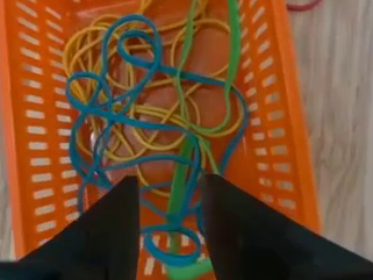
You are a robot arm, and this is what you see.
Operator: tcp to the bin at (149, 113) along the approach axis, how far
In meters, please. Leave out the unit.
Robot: 0.086
